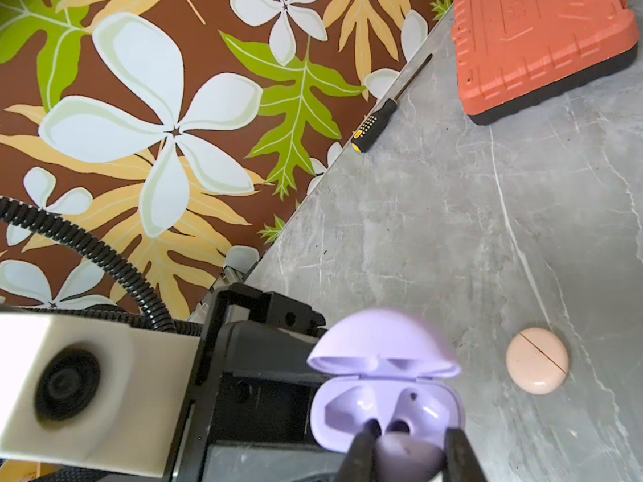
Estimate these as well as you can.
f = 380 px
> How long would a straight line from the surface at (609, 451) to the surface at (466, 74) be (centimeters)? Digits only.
38.4
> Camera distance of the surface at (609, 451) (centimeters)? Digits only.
24.4
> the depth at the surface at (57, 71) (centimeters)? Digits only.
50.5
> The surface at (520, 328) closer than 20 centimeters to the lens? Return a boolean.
False
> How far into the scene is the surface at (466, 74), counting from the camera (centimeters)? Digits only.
43.4
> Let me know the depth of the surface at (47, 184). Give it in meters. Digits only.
0.548
